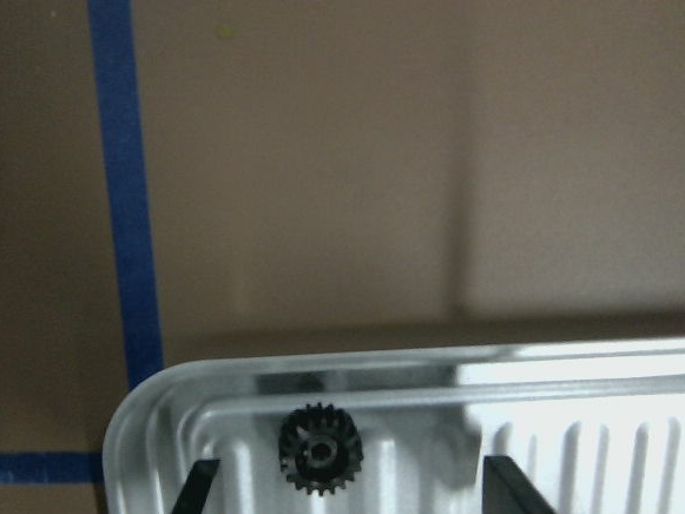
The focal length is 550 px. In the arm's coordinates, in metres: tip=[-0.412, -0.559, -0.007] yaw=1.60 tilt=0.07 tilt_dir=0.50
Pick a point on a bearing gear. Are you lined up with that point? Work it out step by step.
Bearing gear: pixel (320, 439)
Going straight down, the gripper lands at: (350, 481)
Offset right in the image ≈ -0.009 m
Offset up in the image ≈ 0.022 m
Image right, in the arm's axes = (cos(yaw), sin(yaw)) = (cos(1.60), sin(1.60)) = (-0.029, 1.000)
Image up, in the arm's axes = (-sin(yaw), cos(yaw)) = (-1.000, -0.029)
Move = offset right · image right + offset up · image up = -0.009 · (-0.029, 1.000) + 0.022 · (-1.000, -0.029) = (-0.022, -0.010) m
New position = tip + move = (-0.412, -0.559) + (-0.022, -0.010) = (-0.434, -0.569) m
Distance to move = √((-0.022)² + (-0.010)²) = 0.024 m
Lined up (within 0.02 m)? 0.024 ≥ 0.02, so no
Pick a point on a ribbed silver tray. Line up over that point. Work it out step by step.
Ribbed silver tray: pixel (586, 415)
Going straight down, the gripper lands at: (350, 481)
Offset right in the image ≈ 0.065 m
Offset up in the image ≈ 0.021 m
Image right, in the arm's axes = (cos(yaw), sin(yaw)) = (cos(1.60), sin(1.60)) = (-0.029, 1.000)
Image up, in the arm's axes = (-sin(yaw), cos(yaw)) = (-1.000, -0.029)
Move = offset right · image right + offset up · image up = 0.065 · (-0.029, 1.000) + 0.021 · (-1.000, -0.029) = (-0.023, 0.064) m
New position = tip + move = (-0.412, -0.559) + (-0.023, 0.064) = (-0.435, -0.495) m
Distance to move = √((-0.023)² + 0.064²) = 0.068 m
Lined up before the move (within 0.02 m)? 0.068 ≥ 0.02, so no
